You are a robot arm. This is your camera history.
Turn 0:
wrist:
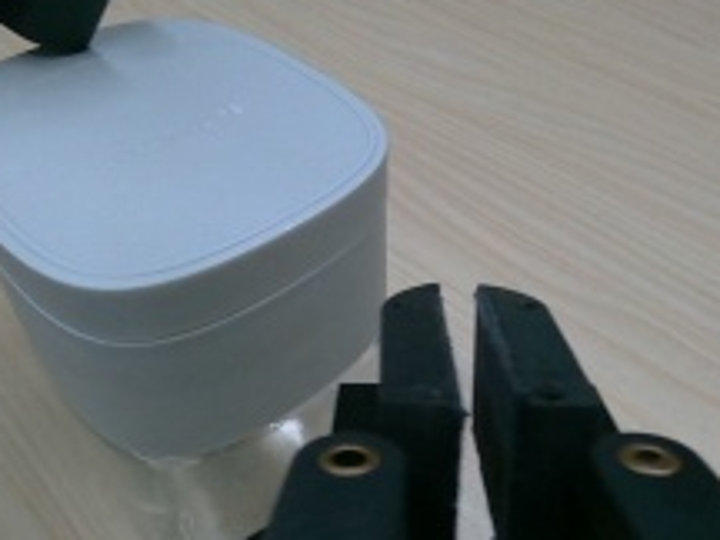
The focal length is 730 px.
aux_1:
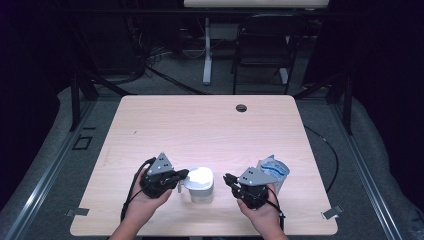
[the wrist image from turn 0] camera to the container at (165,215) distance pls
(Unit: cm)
roughly 12.5 cm
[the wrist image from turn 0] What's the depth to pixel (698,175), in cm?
roughly 32.5 cm
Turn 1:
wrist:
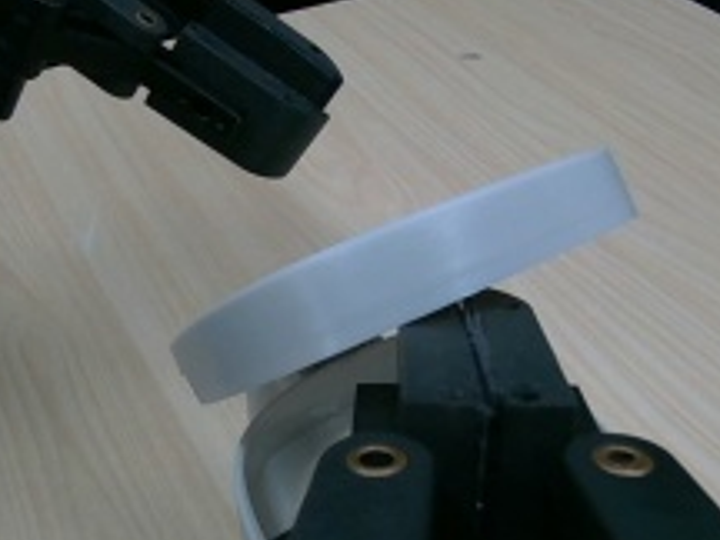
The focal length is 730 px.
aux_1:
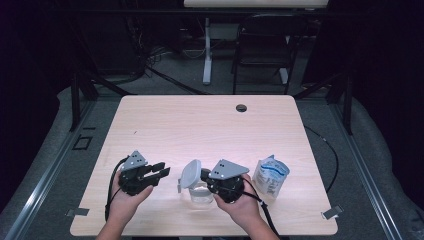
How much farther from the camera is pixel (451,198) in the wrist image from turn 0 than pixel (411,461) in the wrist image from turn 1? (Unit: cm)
24.2 cm
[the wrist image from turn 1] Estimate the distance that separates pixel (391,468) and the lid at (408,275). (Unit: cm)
roughly 2.9 cm
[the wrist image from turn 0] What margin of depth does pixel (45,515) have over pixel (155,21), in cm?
roughly 3.2 cm
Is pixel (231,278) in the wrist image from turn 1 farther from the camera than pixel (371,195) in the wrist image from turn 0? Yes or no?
yes
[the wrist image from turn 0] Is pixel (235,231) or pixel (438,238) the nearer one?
pixel (235,231)
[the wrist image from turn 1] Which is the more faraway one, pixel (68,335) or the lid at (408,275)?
pixel (68,335)
